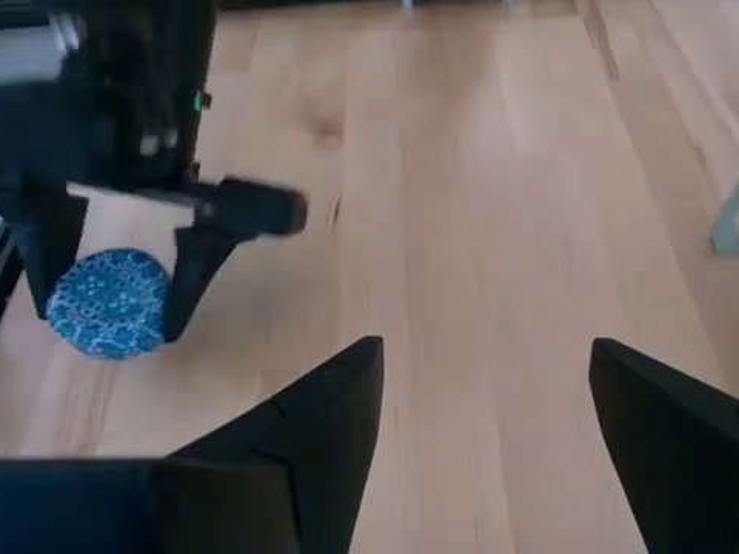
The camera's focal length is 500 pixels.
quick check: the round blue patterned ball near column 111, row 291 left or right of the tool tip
From what I can see, left.
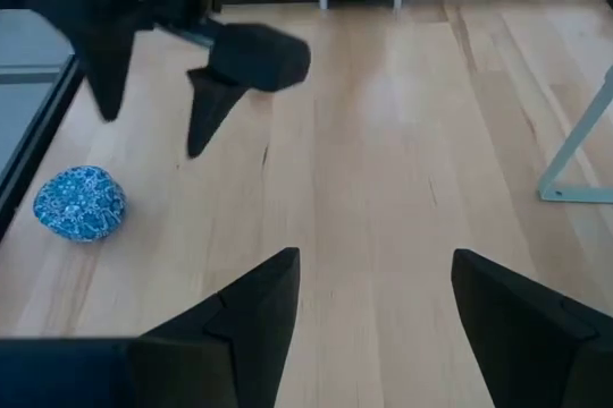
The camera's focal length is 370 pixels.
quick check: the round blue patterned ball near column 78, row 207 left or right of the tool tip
From what I can see, left.
